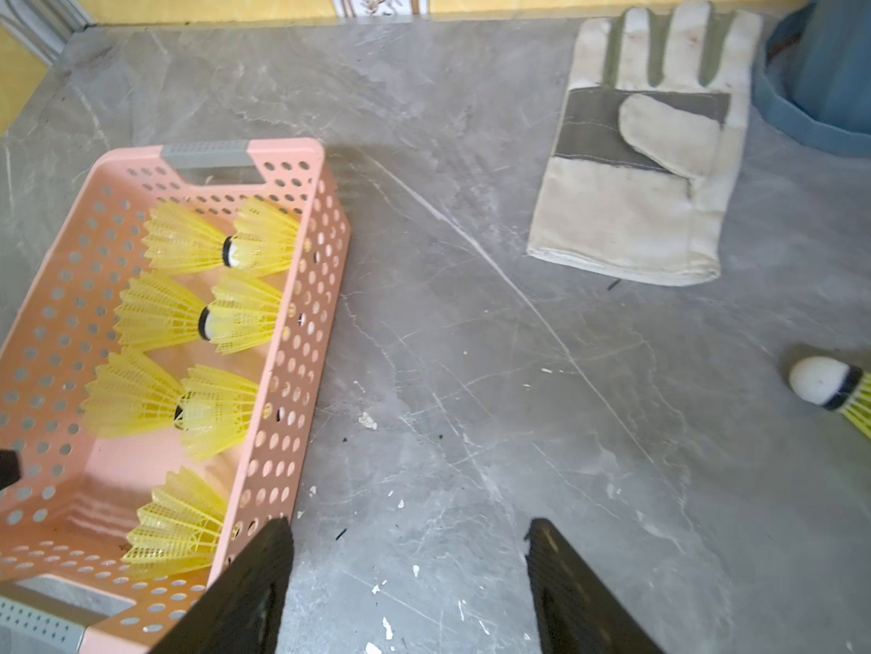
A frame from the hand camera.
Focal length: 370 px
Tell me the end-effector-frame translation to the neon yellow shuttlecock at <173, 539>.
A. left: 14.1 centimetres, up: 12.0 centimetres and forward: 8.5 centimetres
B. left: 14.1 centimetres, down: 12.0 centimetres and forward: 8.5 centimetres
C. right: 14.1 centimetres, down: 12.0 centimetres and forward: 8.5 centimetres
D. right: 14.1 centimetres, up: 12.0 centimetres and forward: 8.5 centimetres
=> B
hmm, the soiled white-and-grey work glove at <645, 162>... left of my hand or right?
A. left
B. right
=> B
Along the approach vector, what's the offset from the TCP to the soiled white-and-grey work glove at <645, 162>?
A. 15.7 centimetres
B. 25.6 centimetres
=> B
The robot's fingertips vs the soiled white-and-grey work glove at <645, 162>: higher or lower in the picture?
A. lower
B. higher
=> A
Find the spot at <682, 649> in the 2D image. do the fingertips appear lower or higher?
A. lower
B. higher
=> B
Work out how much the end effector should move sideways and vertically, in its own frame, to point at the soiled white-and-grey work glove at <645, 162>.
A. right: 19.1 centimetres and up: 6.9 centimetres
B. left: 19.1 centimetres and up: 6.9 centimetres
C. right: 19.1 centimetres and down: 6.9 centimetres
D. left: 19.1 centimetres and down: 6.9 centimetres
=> A
